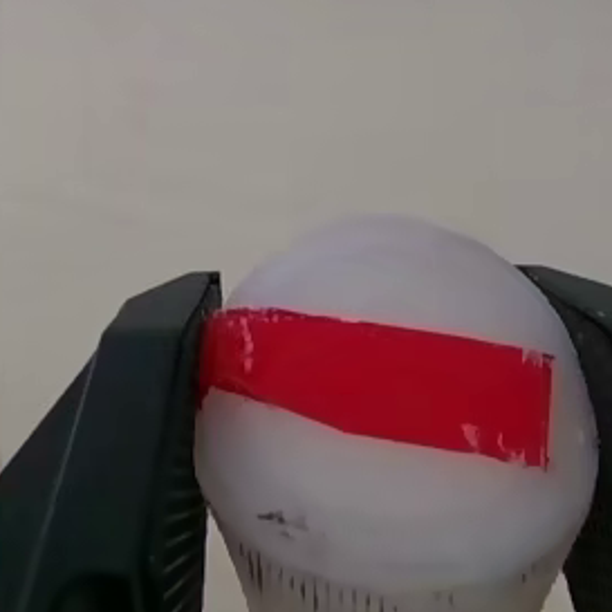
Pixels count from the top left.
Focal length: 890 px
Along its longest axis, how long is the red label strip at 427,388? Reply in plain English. Best guess, 1.2 inches.
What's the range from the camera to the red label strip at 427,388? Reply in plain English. Maybe 2.7 inches.
